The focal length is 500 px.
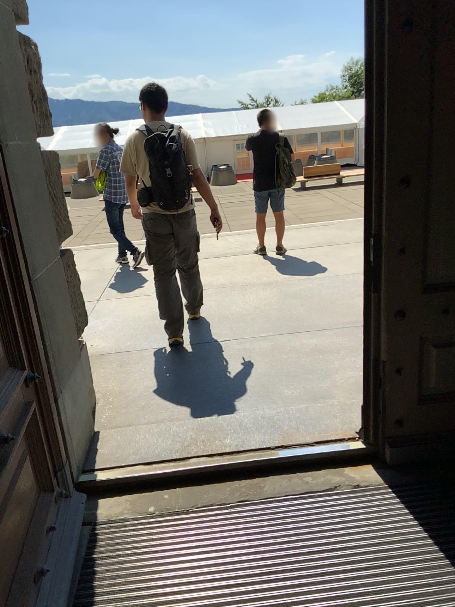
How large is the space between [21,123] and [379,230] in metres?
1.42

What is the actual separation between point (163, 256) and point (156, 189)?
0.48 metres

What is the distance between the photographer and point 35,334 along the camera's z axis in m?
1.72

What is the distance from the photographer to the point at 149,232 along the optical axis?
3631mm

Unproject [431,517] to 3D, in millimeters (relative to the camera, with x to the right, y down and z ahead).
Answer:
(778, 835, 1909)

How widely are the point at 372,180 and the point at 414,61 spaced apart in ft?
1.39

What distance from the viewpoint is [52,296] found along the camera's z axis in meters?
2.13

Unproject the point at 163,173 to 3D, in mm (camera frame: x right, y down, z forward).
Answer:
(-414, -813, 3305)

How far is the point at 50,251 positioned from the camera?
2162 mm

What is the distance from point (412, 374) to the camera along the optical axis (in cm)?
213

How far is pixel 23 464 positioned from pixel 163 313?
2039mm

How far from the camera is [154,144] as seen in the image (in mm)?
3234

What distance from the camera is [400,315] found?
2053mm

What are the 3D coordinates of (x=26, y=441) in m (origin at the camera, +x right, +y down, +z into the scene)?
(-0.67, 0.48, 1.68)

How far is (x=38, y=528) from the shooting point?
1662mm

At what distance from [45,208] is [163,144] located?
127cm

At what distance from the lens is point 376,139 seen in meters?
1.84
